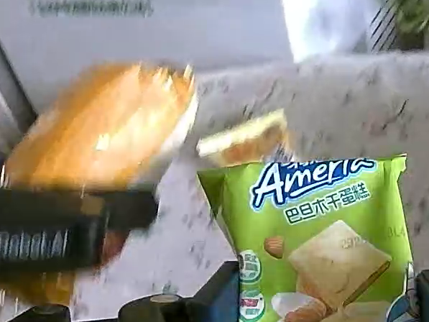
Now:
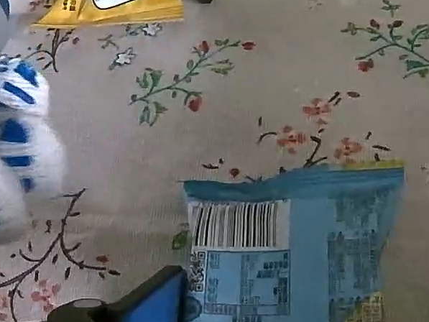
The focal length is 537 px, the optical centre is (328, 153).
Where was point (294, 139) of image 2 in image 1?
hidden
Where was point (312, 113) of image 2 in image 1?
hidden
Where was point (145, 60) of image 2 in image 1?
hidden
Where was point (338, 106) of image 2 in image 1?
hidden
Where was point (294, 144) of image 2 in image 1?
hidden
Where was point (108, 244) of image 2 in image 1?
out of view
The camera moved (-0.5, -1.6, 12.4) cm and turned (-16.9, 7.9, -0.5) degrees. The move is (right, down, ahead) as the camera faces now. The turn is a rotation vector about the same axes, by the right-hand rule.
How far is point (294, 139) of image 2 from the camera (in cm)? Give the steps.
Match in image 1: hidden, so can't triangulate
Depth by eye ≈ 18.5 cm
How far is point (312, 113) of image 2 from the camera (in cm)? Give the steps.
Match in image 1: hidden, so can't triangulate
Depth by eye ≈ 19.0 cm
